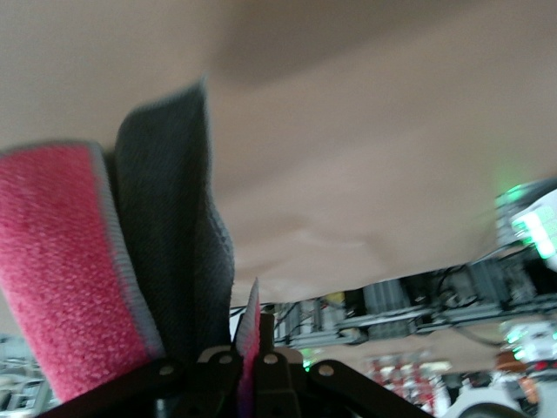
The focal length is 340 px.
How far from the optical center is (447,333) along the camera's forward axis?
4.333ft

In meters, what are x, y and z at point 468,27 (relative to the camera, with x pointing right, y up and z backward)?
(0.182, 0.177, -0.322)

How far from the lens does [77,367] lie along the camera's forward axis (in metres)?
0.129

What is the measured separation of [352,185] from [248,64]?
0.252 m

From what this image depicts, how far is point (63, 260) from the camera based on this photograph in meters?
0.137

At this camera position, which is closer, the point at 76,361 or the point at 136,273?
the point at 76,361

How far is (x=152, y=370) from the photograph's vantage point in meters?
0.108

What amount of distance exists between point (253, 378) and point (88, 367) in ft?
0.228

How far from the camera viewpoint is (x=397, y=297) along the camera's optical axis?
1.473 m

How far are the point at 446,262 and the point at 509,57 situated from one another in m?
0.512

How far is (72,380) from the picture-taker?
128mm

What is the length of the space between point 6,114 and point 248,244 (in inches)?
16.66

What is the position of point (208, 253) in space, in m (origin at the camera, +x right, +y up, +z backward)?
(-0.034, -0.021, -0.159)

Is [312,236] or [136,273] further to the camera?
[312,236]

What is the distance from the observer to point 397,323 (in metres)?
1.420

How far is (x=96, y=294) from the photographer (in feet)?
0.446

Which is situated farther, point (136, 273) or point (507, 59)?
point (507, 59)

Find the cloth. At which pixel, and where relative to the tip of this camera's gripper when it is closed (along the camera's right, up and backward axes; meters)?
(60, 260), offset (-0.080, 0.039, 0.026)
